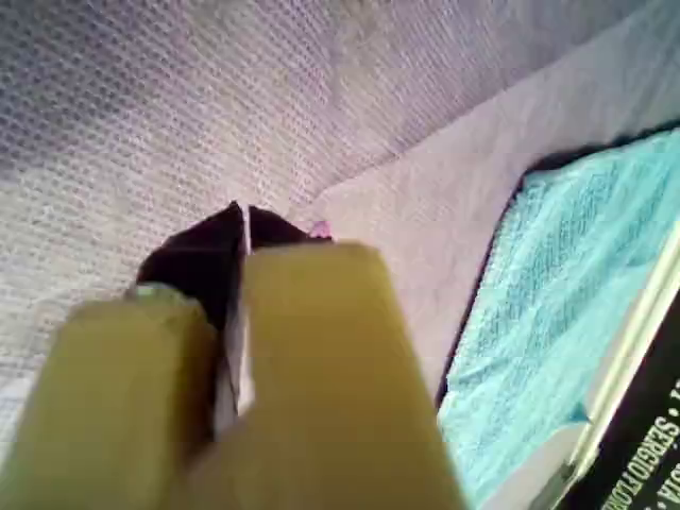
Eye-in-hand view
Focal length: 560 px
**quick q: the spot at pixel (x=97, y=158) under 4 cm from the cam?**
no

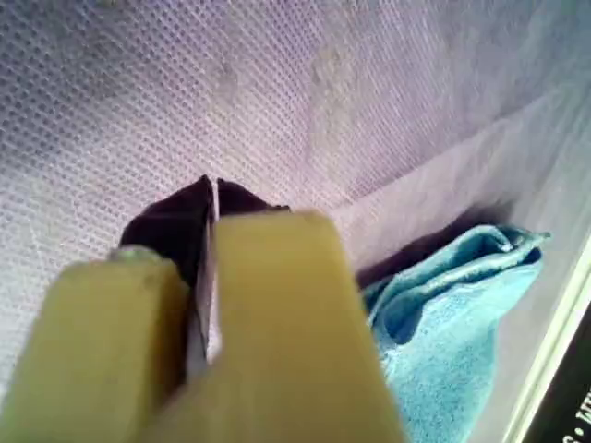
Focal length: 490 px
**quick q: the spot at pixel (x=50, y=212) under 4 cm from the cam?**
no

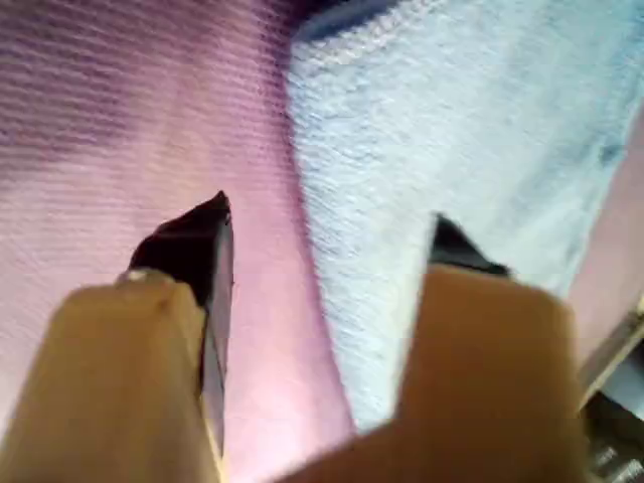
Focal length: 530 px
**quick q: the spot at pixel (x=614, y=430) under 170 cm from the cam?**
yes

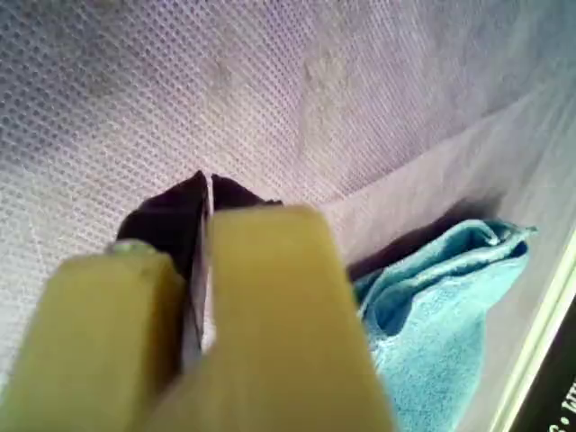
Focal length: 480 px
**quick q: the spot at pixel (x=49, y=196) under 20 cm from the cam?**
yes

